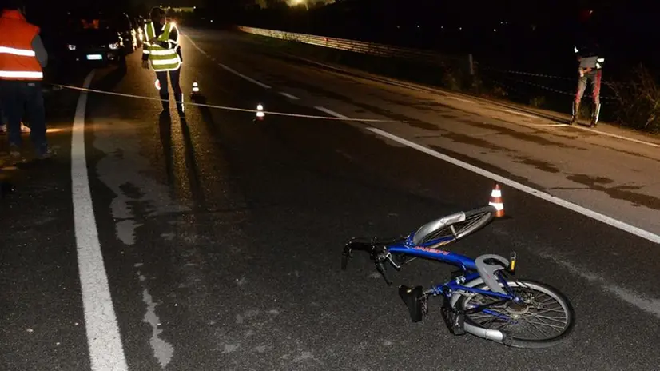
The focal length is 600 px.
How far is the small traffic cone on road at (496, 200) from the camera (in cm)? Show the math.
Edges: (495, 184), (500, 217)
Actual span ≈ 31.3 cm
Span in pixels = √((500 − 495)² + (217 − 184)²) = 33 px
Distance from the camera = focal length × actual span ÷ span in pixels = 600 × 31.3 ÷ 33 = 569.1 cm
